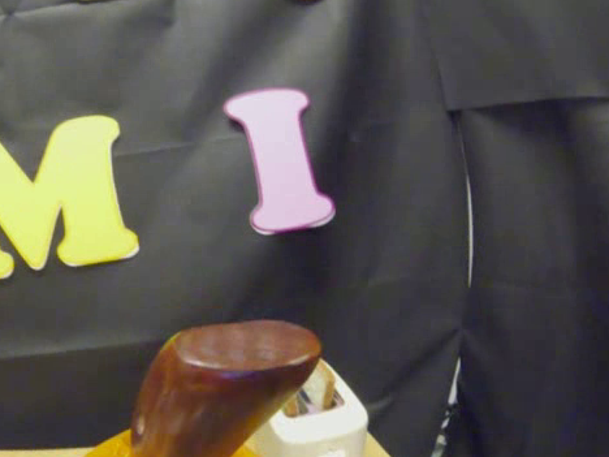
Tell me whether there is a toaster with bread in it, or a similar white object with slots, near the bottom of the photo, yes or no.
Yes, there is a white object with slots near the bottom.
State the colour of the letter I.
The letter I is pink with a darker purple-pink edge.
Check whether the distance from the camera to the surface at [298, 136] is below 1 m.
Yes
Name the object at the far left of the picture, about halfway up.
A cutout letter M
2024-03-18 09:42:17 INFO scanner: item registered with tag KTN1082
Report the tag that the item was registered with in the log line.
The item was registered with tag KTN1082.
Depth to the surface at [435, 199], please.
0.93 m
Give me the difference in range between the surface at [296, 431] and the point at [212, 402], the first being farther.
0.39 m
